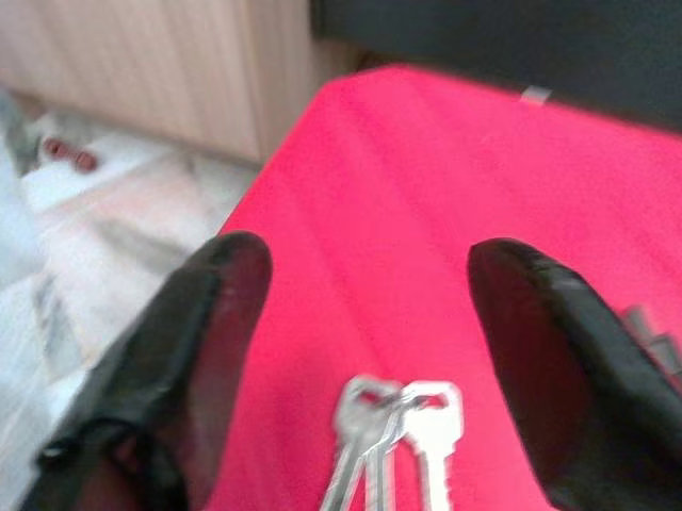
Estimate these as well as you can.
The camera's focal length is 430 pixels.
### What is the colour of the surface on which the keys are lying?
Bright pinkish red

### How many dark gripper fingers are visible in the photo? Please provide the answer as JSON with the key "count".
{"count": 2}

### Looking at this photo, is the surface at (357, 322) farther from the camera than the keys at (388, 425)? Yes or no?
yes

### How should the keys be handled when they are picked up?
Grasp the keys firmly by their wide heads and lift them together so that none slips away.

